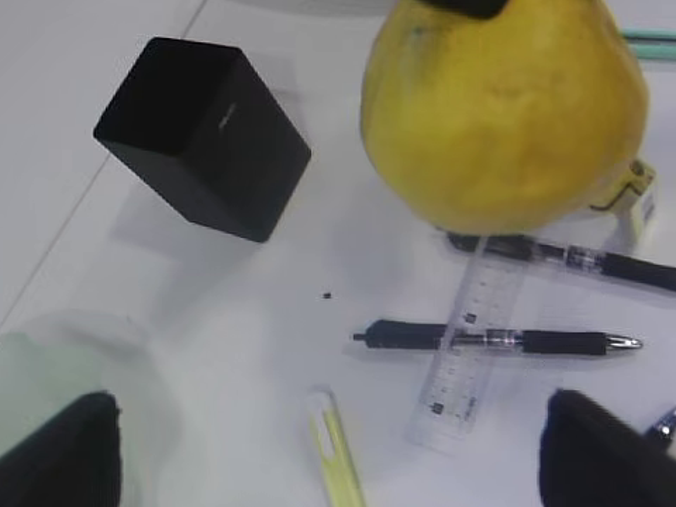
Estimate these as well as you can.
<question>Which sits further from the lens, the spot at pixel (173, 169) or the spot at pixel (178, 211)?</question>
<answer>spot at pixel (178, 211)</answer>
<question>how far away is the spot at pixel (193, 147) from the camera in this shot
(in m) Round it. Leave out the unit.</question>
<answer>0.37</answer>
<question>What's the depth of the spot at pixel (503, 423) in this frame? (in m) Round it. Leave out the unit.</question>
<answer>0.35</answer>
